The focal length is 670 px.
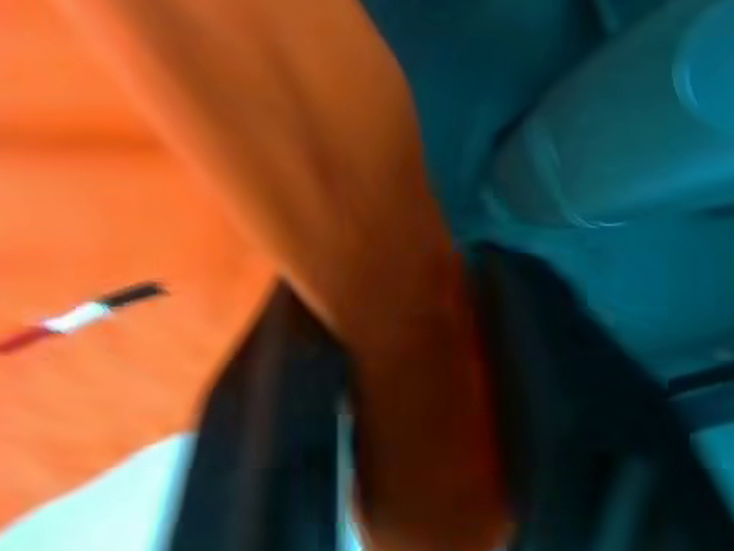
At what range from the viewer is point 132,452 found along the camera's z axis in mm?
169

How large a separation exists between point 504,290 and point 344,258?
2.0cm

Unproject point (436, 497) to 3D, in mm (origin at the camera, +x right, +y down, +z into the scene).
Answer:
(8, 27, 83)

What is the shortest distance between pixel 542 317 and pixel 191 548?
1.75 inches

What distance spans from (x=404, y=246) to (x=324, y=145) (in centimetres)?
1.6

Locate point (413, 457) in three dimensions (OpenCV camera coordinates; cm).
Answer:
(0.5, 2.2, 8.2)

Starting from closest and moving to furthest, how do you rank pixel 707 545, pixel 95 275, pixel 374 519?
pixel 707 545
pixel 374 519
pixel 95 275

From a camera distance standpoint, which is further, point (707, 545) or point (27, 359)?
point (27, 359)

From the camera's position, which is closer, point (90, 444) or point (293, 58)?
point (293, 58)

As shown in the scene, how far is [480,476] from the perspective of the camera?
8.3 cm

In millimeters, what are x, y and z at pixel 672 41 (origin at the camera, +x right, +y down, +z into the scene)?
(128, -98, 275)

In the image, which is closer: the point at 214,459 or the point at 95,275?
the point at 214,459

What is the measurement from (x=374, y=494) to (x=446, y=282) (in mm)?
28

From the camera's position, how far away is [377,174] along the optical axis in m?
0.08

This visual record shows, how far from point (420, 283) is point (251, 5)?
39 mm

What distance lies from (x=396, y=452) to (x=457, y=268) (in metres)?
0.02

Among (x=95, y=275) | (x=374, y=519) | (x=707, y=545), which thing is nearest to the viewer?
(x=707, y=545)

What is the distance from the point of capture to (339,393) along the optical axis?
7.5 cm

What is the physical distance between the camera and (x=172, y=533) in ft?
0.23

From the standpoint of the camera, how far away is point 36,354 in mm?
159

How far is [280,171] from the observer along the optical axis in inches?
2.91

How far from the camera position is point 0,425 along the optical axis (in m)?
0.16

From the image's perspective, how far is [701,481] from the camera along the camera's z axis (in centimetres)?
6.8
